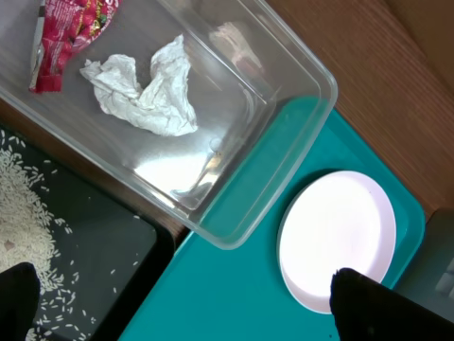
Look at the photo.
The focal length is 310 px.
Q1. What's the remaining forward stroke to the red wrapper? Round it.
A1. 24 cm

Q2. Along the approach vector, what's the offset from the TCP to the black tray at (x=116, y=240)? Round it.
A2. 19 cm

Q3. how do i move the hand so it points straight at the red wrapper, left/right and up/down
Round it.
A3. 10 cm to the left, 7 cm up

Q4. How should I move, left or right, to get my gripper in line with the black tray?
A4. left

